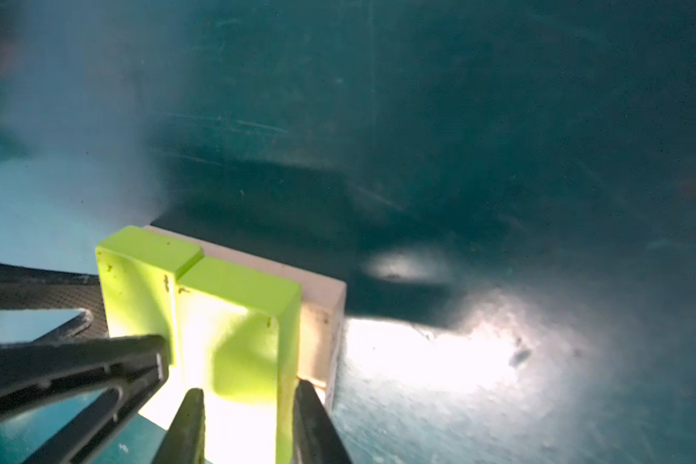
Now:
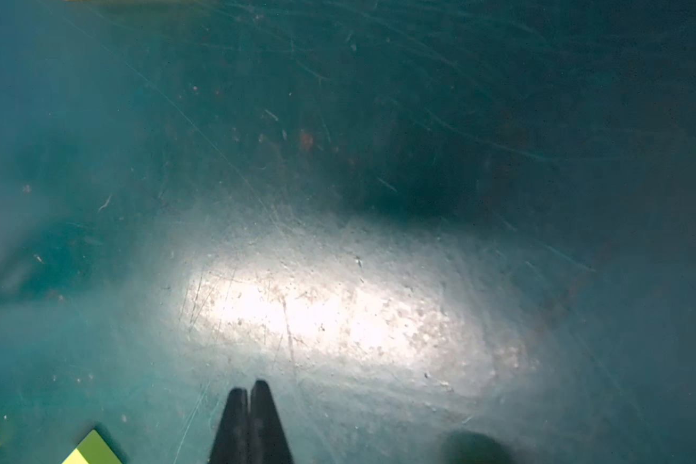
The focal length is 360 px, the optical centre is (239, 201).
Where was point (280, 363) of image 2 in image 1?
out of view
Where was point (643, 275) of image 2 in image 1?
out of view
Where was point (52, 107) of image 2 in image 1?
hidden
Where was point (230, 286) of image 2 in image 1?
out of view
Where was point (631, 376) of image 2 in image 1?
out of view
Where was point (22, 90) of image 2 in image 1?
hidden
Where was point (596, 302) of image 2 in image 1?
out of view
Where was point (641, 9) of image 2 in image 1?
out of view
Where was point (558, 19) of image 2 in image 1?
out of view
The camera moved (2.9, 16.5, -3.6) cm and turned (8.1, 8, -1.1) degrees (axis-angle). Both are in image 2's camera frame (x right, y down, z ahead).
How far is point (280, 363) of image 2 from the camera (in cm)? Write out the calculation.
In image 1: out of view, so can't triangulate
Estimated depth ~ 16.9 cm
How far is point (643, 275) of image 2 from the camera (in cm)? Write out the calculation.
In image 1: out of view, so can't triangulate
Estimated depth ~ 11.4 cm
